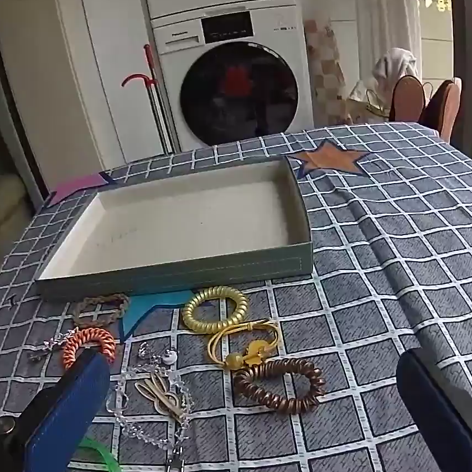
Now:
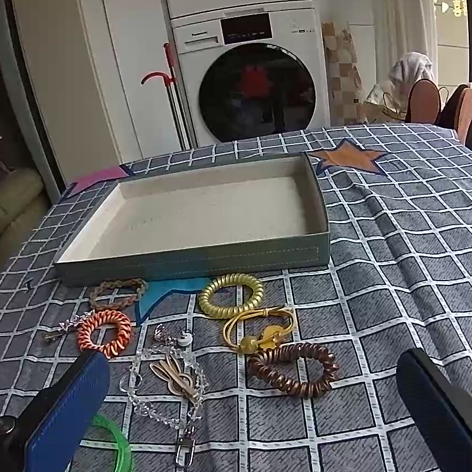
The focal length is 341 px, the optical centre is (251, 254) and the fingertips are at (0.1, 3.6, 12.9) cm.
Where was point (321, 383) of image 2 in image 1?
[308, 398]
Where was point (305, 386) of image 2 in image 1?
[292, 402]
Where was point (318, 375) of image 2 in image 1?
[305, 390]
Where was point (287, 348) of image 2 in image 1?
[273, 363]
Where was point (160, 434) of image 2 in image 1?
[149, 455]
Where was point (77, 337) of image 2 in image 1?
[61, 356]
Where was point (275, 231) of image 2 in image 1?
[257, 240]
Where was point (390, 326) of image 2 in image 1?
[375, 342]
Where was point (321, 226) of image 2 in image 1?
[304, 234]
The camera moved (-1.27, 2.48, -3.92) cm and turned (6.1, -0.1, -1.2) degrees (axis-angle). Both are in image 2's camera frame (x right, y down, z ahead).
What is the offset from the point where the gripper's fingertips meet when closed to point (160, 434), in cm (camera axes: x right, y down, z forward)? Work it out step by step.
Same point in image 1: (149, 455)
Lens distortion: too large to triangulate
Depth ≈ 19.8 cm
Right of the camera ≈ -6.0 cm
Down from the camera ≈ 11.9 cm
From the fingertips = (right, down, depth) - fingertips = (-6.0, 11.9, 19.8) - (0.1, 3.6, 12.9) = (-6.1, 8.3, 6.9) cm
If I closed now, would that point be between the fingertips? no
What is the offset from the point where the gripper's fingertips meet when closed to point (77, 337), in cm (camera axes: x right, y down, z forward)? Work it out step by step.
Same point in image 1: (61, 356)
Lens distortion: too large to triangulate
Depth ≈ 27.0 cm
Right of the camera ≈ -15.6 cm
Down from the camera ≈ 7.4 cm
From the fingertips = (right, down, depth) - fingertips = (-15.6, 7.4, 27.0) - (0.1, 3.6, 12.9) = (-15.7, 3.8, 14.1) cm
If I closed now, would that point be between the fingertips? no
